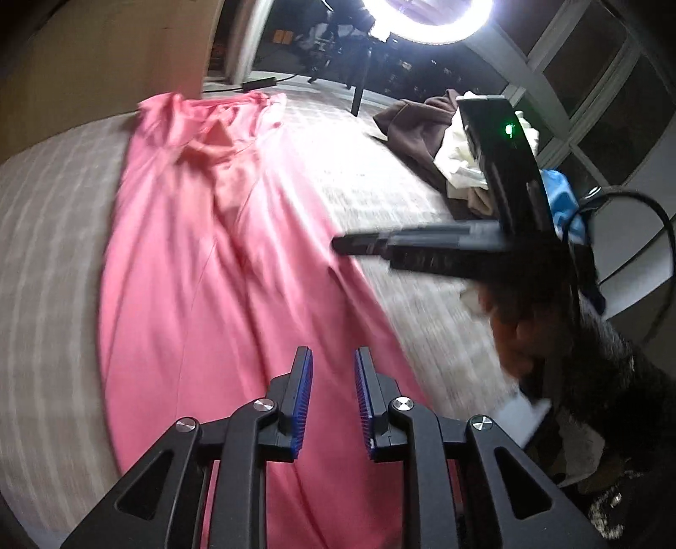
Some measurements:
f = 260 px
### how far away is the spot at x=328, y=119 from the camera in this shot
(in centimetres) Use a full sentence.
The distance from the camera to the spot at x=328, y=119 comes out to 38.1 cm.

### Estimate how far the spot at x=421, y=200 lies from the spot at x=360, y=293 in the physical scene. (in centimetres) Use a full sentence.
In the real scene, the spot at x=360, y=293 and the spot at x=421, y=200 are separated by 20.7 cm, point to point.

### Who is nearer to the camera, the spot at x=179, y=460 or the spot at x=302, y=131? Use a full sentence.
Depth-wise, of the spot at x=179, y=460 and the spot at x=302, y=131, the nearer is the spot at x=179, y=460.

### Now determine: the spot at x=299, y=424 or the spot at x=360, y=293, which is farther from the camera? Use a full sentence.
Given the spot at x=299, y=424 and the spot at x=360, y=293, the farther one from the lens is the spot at x=360, y=293.

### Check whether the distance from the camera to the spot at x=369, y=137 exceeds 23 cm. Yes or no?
yes

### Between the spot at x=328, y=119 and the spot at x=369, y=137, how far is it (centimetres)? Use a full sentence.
In the real scene, the spot at x=369, y=137 and the spot at x=328, y=119 are separated by 7.7 cm, point to point.

